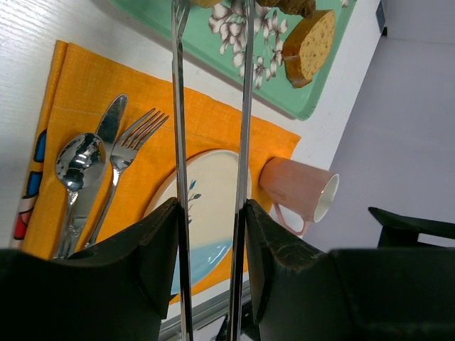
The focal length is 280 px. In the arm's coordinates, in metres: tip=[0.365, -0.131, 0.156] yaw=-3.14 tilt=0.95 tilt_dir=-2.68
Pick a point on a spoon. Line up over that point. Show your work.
Spoon: at (79, 166)
Spot straight below the gripper: (212, 204)
Offset right in the image ≈ -0.015 m
Offset up in the image ≈ -0.011 m (measured parallel to the ground, though from here the point appears above the landing spot)
Image right, in the arm's axes = (cos(yaw), sin(yaw)) = (cos(-3.14), sin(-3.14)) = (-1.000, -0.002)
Image up, in the arm's axes = (-sin(yaw), cos(yaw)) = (0.002, -1.000)
Move = offset right * image right + offset up * image up = -0.015 * (-1.000, -0.002) + (-0.011) * (0.002, -1.000) = (0.015, 0.011) m
Goal = tip + move = (0.365, -0.131) + (0.015, 0.011) = (0.380, -0.120) m
Distance to move = sqrt(0.015^2 + 0.011^2) = 0.019 m
Lined up before the move (within 0.02 m)? 0.019 < 0.02, so yes
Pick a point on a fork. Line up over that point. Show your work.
Fork: at (126, 147)
Spot straight below the gripper: (212, 204)
Offset right in the image ≈ 0.034 m (measured parallel to the ground, though from here the point appears left of the landing spot)
Offset up in the image ≈ -0.015 m (measured parallel to the ground, though from here the point appears above the landing spot)
Image right, in the arm's axes = (cos(yaw), sin(yaw)) = (cos(-3.14), sin(-3.14)) = (-1.000, -0.002)
Image up, in the arm's axes = (-sin(yaw), cos(yaw)) = (0.002, -1.000)
Move = offset right * image right + offset up * image up = 0.034 * (-1.000, -0.002) + (-0.015) * (0.002, -1.000) = (-0.034, 0.015) m
Goal = tip + move = (0.365, -0.131) + (-0.034, 0.015) = (0.331, -0.116) m
Distance to move = sqrt((-0.034)^2 + 0.015^2) = 0.037 m
Lined up before the move (within 0.02 m)? 0.037 >= 0.02, so no
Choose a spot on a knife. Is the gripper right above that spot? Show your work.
Knife: at (108, 128)
Spot straight below the gripper: (212, 204)
Offset right in the image ≈ 0.021 m (measured parallel to the ground, though from here the point appears left of the landing spot)
Offset up in the image ≈ 0.007 m
Image right, in the arm's axes = (cos(yaw), sin(yaw)) = (cos(-3.14), sin(-3.14)) = (-1.000, -0.002)
Image up, in the arm's axes = (-sin(yaw), cos(yaw)) = (0.002, -1.000)
Move = offset right * image right + offset up * image up = 0.021 * (-1.000, -0.002) + 0.007 * (0.002, -1.000) = (-0.021, -0.007) m
Goal = tip + move = (0.365, -0.131) + (-0.021, -0.007) = (0.344, -0.138) m
Distance to move = sqrt((-0.021)^2 + (-0.007)^2) = 0.022 m
Lined up (within 0.02 m)? 0.022 >= 0.02, so no
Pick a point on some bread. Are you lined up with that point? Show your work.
Bread: at (307, 46)
Spot straight below the gripper: (212, 204)
Offset right in the image ≈ 0.321 m
Offset up in the image ≈ 0.051 m
Image right, in the arm's axes = (cos(yaw), sin(yaw)) = (cos(-3.14), sin(-3.14)) = (-1.000, -0.002)
Image up, in the arm's axes = (-sin(yaw), cos(yaw)) = (0.002, -1.000)
Move = offset right * image right + offset up * image up = 0.321 * (-1.000, -0.002) + 0.051 * (0.002, -1.000) = (-0.321, -0.052) m
Goal = tip + move = (0.365, -0.131) + (-0.321, -0.052) = (0.044, -0.183) m
Distance to move = sqrt((-0.321)^2 + (-0.052)^2) = 0.325 m
Lined up (within 0.02 m)? 0.325 >= 0.02, so no
